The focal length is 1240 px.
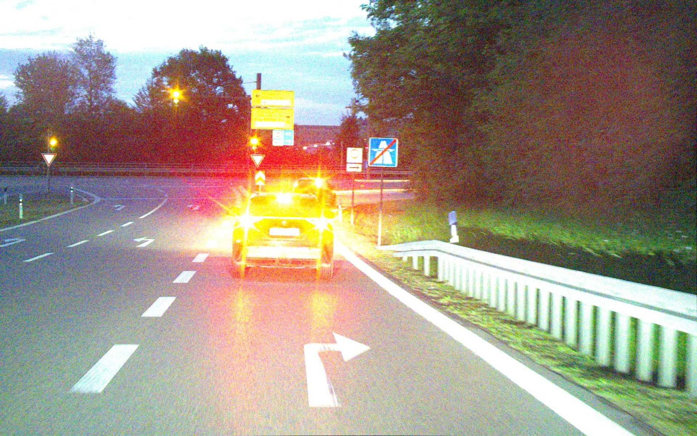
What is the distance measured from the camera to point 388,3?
141 feet

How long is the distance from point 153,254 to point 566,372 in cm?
1975

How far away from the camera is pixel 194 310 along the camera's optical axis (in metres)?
16.6

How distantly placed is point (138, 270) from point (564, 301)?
40.4 ft

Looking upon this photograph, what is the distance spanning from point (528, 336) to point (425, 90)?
1069 inches

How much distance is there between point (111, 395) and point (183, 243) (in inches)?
1006

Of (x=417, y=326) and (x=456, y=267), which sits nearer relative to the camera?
(x=417, y=326)

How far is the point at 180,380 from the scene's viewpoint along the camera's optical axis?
33.8 feet

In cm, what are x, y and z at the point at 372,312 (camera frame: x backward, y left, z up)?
(-1703, -36, -134)

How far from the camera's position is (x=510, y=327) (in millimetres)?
15206

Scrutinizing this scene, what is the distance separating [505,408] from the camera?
9.19 metres

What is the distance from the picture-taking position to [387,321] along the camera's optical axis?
51.9ft

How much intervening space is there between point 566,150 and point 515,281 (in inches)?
400

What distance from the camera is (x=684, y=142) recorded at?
18.4 meters

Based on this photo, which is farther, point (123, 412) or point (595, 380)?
point (595, 380)

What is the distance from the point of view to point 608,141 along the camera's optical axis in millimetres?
24054

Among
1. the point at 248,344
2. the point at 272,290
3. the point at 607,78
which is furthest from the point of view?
the point at 607,78

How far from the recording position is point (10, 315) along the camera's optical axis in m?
15.8

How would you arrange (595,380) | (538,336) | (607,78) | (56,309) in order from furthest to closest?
(607,78)
(56,309)
(538,336)
(595,380)

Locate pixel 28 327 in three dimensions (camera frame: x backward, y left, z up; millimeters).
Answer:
(-14454, 3696, -1308)

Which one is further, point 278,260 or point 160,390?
point 278,260

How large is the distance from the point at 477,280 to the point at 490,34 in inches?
849

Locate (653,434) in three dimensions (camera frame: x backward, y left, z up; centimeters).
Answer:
(-819, -202, -145)
